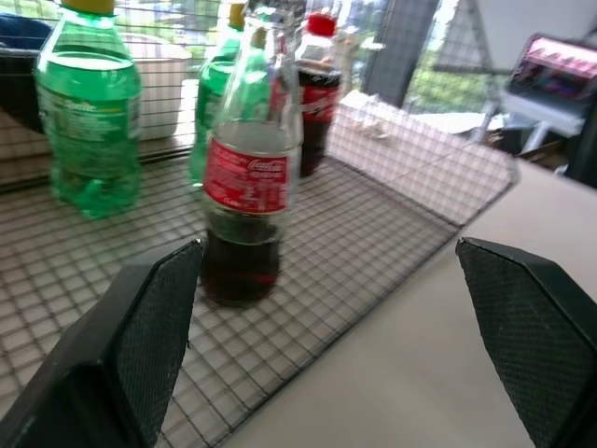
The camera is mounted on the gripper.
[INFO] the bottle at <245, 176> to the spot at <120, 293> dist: 14.0 cm
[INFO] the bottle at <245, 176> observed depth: 20.1 cm
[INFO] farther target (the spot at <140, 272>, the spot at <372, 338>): The spot at <372, 338>
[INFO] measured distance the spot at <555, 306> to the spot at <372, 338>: 18.2 cm
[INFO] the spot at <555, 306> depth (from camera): 6.6 cm
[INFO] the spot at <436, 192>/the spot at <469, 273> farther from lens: The spot at <436, 192>
